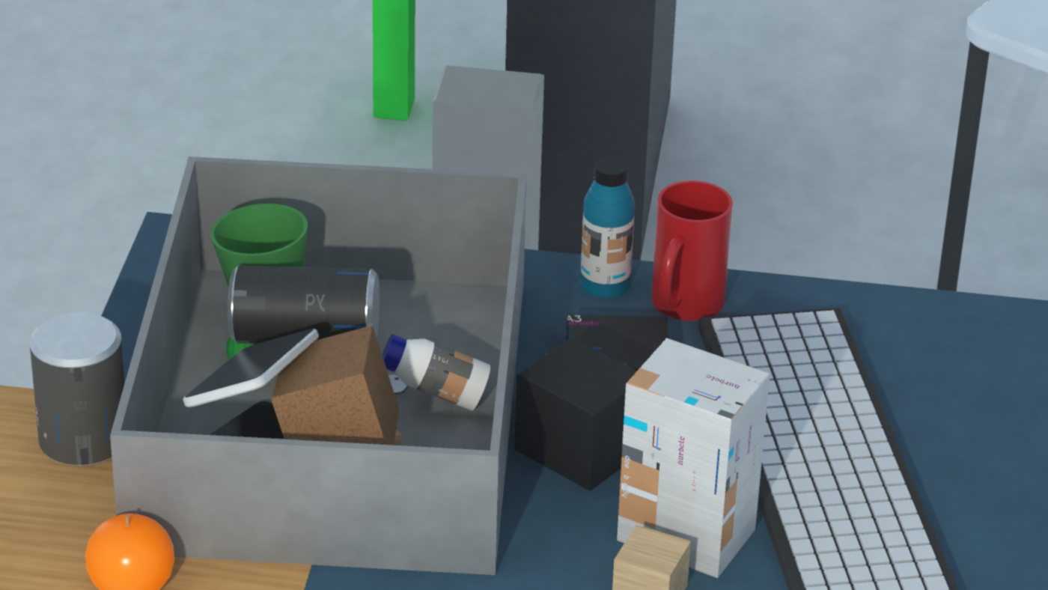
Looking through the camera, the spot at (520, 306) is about 2.5 meters away.
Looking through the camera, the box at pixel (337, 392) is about 2.2 meters away.
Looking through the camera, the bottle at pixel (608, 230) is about 2.5 meters away.
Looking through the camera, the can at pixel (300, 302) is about 2.4 meters away.
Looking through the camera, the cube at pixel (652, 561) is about 2.2 meters away.
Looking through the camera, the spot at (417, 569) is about 2.3 meters away.
